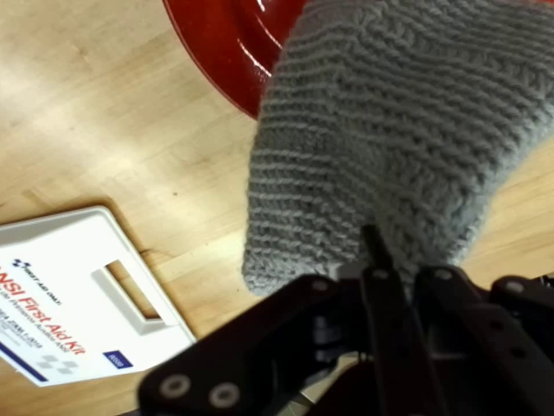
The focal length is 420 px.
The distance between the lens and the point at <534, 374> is 3 inches.
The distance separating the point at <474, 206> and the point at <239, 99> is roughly 8 inches.
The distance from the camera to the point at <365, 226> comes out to 6 inches.
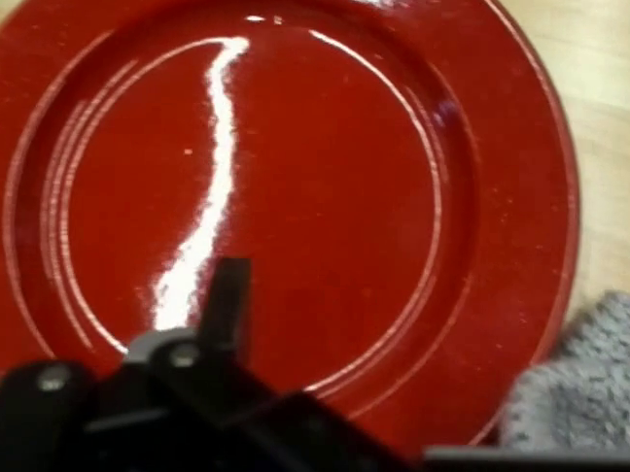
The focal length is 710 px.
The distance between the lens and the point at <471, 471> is 4 inches.
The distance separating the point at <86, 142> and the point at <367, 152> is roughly 5 inches.
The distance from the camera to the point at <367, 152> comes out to 12 inches.
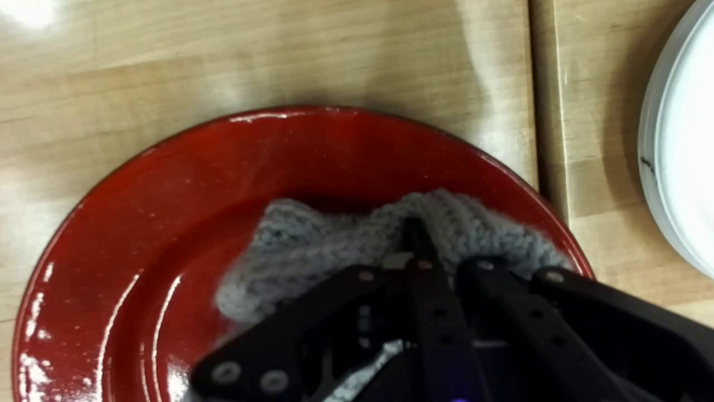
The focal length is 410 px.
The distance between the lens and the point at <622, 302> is 4 inches.
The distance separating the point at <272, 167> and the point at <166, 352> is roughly 4 inches.
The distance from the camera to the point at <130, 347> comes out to 7 inches.
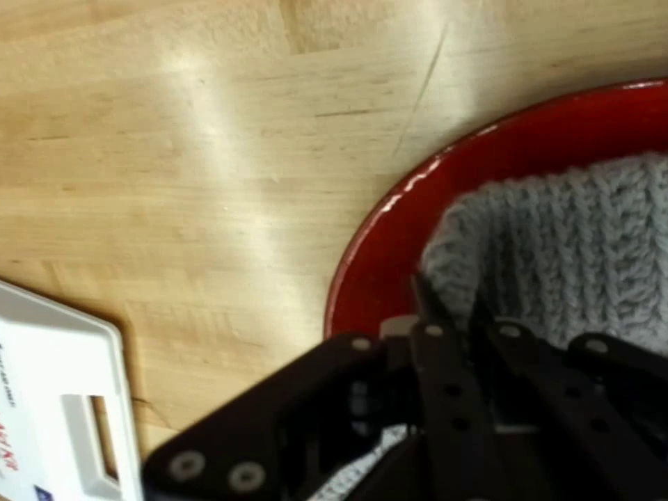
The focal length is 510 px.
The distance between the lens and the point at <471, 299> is 6 inches.
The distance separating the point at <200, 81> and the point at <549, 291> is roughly 7 inches.
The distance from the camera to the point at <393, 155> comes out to 8 inches.
